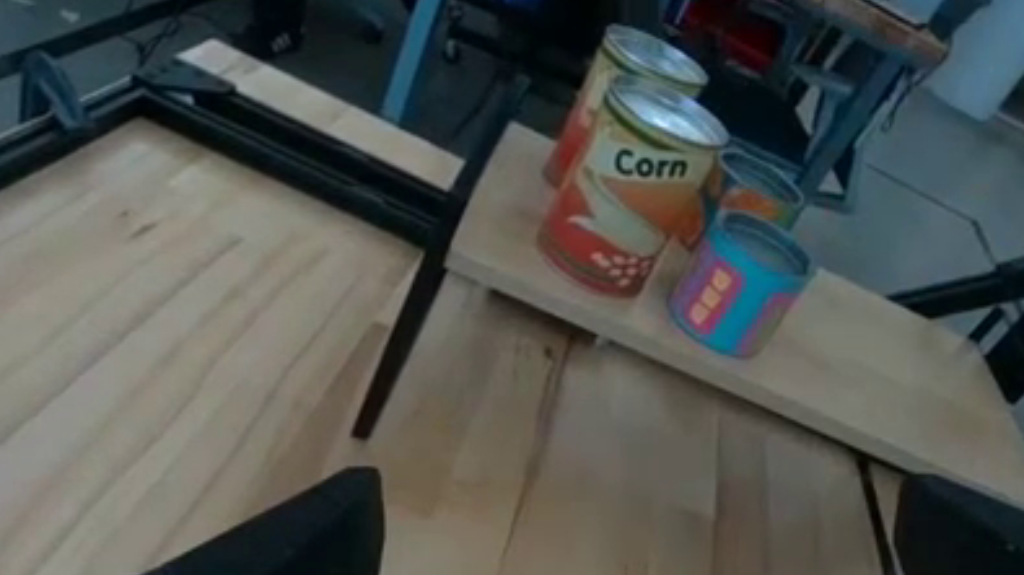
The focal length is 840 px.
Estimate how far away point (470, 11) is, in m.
3.461
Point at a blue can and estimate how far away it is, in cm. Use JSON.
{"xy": [734, 288], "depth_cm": 45.2}
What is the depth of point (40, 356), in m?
0.460
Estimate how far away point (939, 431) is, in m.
0.518
